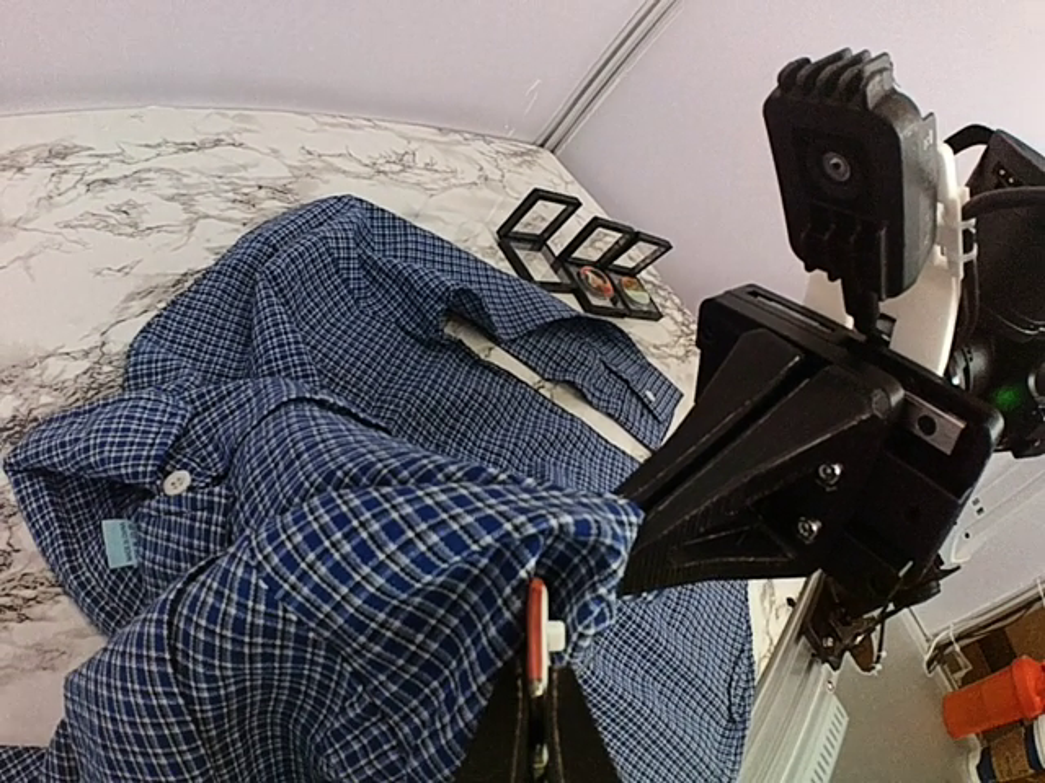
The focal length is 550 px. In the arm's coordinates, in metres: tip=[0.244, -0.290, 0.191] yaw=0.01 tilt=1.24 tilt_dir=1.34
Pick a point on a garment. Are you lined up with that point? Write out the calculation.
Garment: at (314, 620)
Where the gripper would land if lowered straight down: (311, 743)
Error right in the image ≈ -0.037 m
Error up in the image ≈ 0.013 m
Image right, in the arm's axes = (cos(yaw), sin(yaw)) = (cos(0.01), sin(0.01)) = (1.000, 0.010)
Image up, in the arm's axes = (-sin(yaw), cos(yaw)) = (-0.010, 1.000)
Move = error right × image right + error up × image up = -0.037 × (1.000, 0.010) + 0.013 × (-0.010, 1.000) = (-0.037, 0.013) m
Target = tip + move = (0.244, -0.290) + (-0.037, 0.013) = (0.207, -0.277) m
Length of the move = √((-0.037)² + 0.013²) = 0.039 m
Lined up (within 0.02 m)? 0.039 ≥ 0.02, so no
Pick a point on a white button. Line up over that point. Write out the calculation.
White button: at (180, 480)
Where the gripper would land if lowered straight down: (311, 743)
Error right in the image ≈ -0.085 m
Error up in the image ≈ 0.079 m
Image right, in the arm's axes = (cos(yaw), sin(yaw)) = (cos(0.01), sin(0.01)) = (1.000, 0.010)
Image up, in the arm's axes = (-sin(yaw), cos(yaw)) = (-0.010, 1.000)
Move = error right × image right + error up × image up = -0.085 × (1.000, 0.010) + 0.079 × (-0.010, 1.000) = (-0.086, 0.078) m
Target = tip + move = (0.244, -0.290) + (-0.086, 0.078) = (0.158, -0.212) m
Length of the move = √((-0.086)² + 0.078²) = 0.116 m
Lined up to begin with (within 0.02 m)? 0.116 ≥ 0.02, so no
